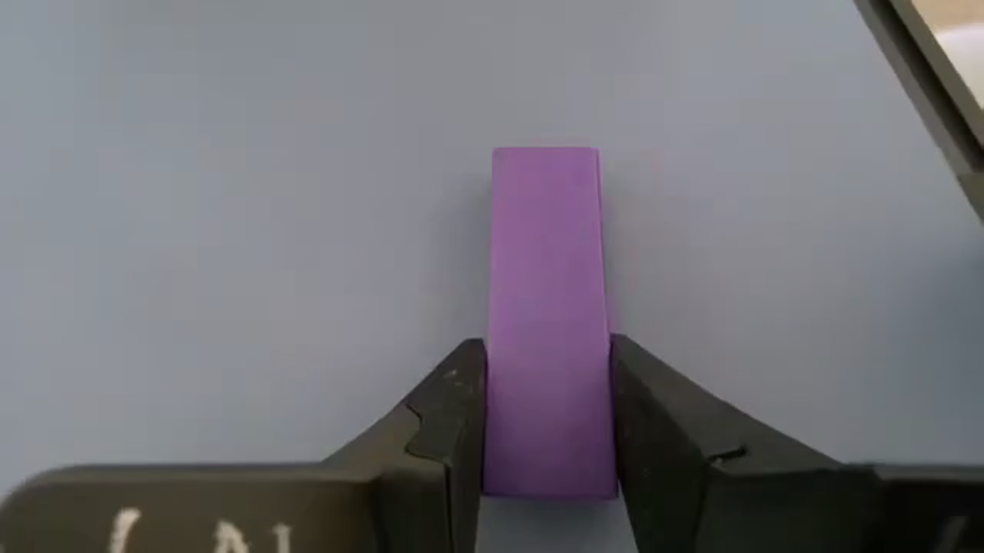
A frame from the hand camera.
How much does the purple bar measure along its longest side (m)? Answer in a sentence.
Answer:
That's around 0.074m.
